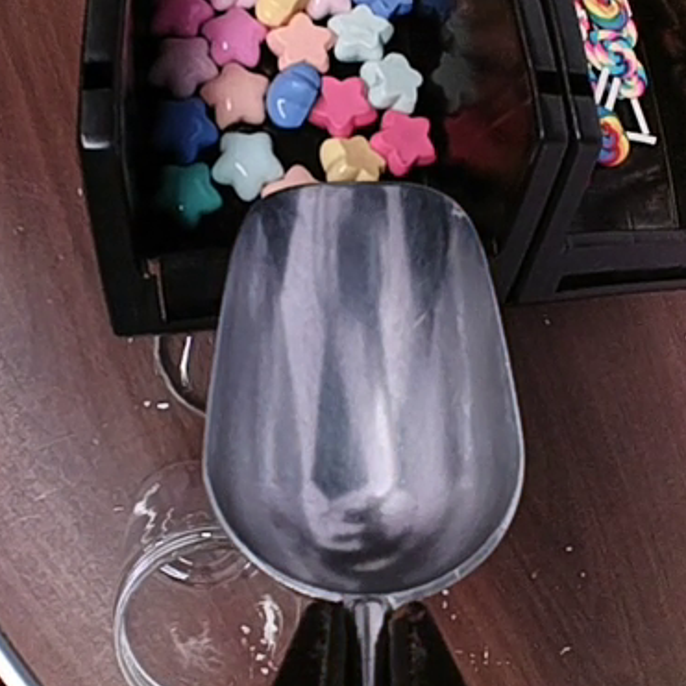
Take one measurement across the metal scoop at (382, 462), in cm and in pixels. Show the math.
Actual size ≈ 5.6 cm
Endpoints: (206, 462), (522, 462)
Size in pixels = 522 − 206 = 316 px
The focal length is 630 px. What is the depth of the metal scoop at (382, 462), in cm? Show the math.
Distance = focal length × actual size / size in pixels = 630 × 5.6 / 316 = 11.2 cm
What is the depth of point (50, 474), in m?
0.245
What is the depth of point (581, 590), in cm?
32.1
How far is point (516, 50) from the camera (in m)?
0.168
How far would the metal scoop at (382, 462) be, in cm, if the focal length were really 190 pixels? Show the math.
Distance = focal length × actual size / size in pixels = 190 × 5.6 / 316 = 3.4 cm
